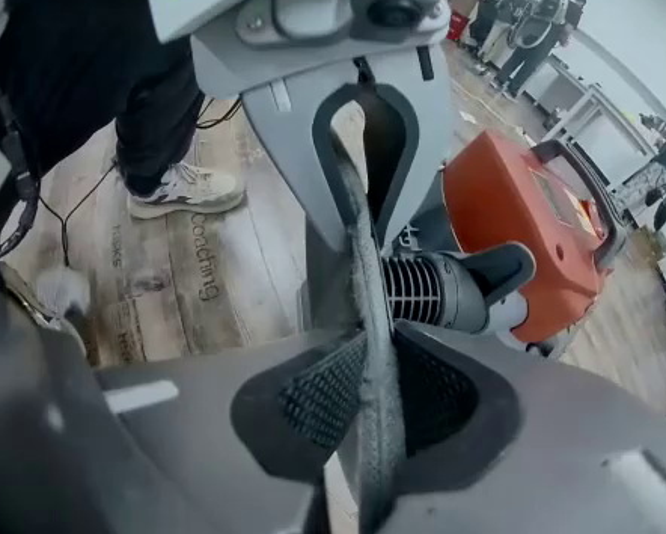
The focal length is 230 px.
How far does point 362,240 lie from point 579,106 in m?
2.701

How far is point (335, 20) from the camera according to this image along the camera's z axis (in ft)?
0.165

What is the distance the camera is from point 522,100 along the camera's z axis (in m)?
2.060

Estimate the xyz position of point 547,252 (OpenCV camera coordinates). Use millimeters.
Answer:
(145, -2, 115)

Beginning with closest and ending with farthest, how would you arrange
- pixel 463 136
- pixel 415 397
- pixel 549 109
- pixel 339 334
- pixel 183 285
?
pixel 415 397 → pixel 339 334 → pixel 183 285 → pixel 463 136 → pixel 549 109

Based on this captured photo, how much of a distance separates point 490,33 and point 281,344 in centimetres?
492.4

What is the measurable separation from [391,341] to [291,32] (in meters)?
0.136

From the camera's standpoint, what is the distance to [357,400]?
3.87 inches

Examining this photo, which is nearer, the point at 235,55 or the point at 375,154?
the point at 235,55

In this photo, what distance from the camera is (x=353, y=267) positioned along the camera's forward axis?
0.132m

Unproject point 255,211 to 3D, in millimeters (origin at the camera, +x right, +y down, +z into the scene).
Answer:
(-200, -132, 571)

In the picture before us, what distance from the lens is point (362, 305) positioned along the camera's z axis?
0.123m

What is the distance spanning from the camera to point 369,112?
11.4cm

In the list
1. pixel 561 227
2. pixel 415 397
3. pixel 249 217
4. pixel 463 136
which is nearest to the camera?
pixel 415 397

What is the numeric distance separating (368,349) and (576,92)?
4589 mm

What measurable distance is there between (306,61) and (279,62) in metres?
0.011

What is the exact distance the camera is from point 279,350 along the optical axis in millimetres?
84

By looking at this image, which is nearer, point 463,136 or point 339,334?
point 339,334

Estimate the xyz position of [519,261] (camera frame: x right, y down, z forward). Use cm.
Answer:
(11.0, 0.2, 11.0)

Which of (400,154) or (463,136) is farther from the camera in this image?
(463,136)

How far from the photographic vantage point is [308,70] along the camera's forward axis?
7.4 cm

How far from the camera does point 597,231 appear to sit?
0.572 feet

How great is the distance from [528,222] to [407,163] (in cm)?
10.3
